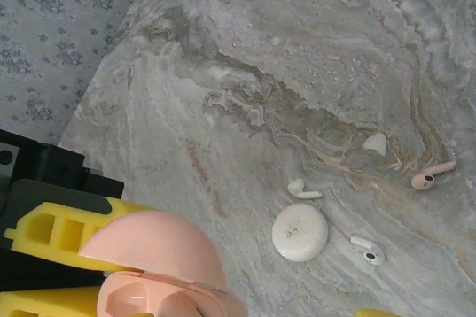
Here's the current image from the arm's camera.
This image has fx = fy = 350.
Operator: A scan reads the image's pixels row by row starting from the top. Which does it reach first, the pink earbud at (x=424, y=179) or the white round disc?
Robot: the pink earbud
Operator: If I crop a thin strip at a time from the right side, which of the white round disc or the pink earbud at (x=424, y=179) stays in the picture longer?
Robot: the white round disc
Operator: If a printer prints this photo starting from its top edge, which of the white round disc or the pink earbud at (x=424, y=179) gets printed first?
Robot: the pink earbud
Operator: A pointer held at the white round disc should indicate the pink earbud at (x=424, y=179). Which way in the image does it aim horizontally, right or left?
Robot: right
